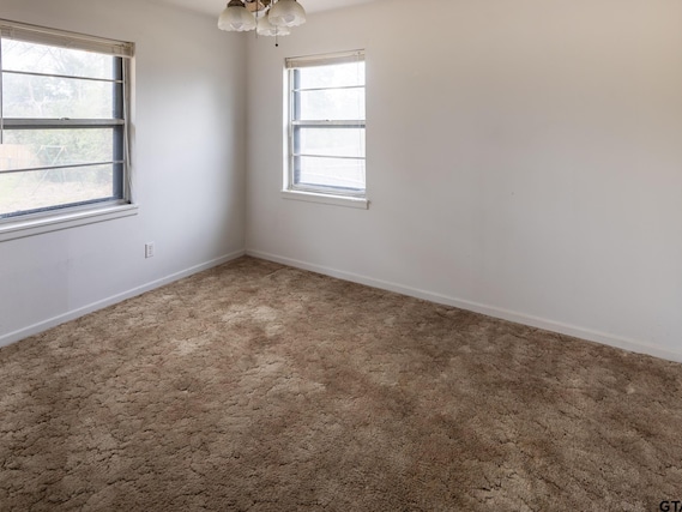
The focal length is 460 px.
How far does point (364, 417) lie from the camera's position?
7.47 feet

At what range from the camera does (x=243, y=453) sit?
200cm

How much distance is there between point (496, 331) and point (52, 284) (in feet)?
10.4

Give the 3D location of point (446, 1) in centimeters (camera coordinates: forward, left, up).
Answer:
(344, -79, 189)

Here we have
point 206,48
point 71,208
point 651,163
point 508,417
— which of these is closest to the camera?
point 508,417

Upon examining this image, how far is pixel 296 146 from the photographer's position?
466 centimetres

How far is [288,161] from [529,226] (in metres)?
2.43

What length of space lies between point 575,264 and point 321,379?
1906 millimetres

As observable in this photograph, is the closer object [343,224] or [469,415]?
[469,415]

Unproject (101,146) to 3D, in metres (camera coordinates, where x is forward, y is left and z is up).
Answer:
(3.56, 1.86, 0.85)

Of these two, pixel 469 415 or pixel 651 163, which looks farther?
pixel 651 163

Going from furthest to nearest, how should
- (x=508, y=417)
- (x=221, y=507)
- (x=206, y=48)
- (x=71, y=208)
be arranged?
(x=206, y=48)
(x=71, y=208)
(x=508, y=417)
(x=221, y=507)

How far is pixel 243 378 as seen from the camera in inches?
104

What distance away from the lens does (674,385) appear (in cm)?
260

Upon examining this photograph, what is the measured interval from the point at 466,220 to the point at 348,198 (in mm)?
1154

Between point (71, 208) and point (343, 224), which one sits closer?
point (71, 208)

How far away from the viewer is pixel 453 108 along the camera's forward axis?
11.5 feet

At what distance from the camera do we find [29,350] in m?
2.90

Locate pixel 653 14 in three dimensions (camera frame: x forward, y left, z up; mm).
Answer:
(2717, -1829, 1409)

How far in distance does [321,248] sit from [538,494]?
3056mm

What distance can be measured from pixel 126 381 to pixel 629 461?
2.51m

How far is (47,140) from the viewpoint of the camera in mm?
3150

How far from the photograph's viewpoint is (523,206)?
332cm
